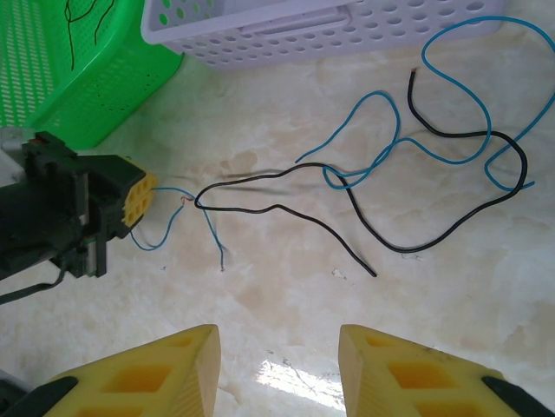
Hey, is the green basket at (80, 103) within 540 mm of your fingertips right now? Return a boolean.
true
